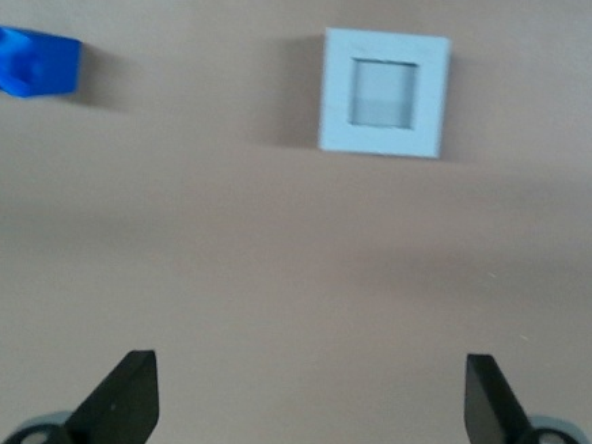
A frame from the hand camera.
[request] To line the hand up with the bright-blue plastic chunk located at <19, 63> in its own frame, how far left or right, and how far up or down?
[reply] 22.9 centimetres left, then 10.3 centimetres up
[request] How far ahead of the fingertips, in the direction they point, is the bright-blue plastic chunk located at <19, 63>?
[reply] 22.8 centimetres
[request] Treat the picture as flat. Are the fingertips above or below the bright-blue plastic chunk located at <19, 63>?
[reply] below
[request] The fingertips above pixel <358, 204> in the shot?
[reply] no
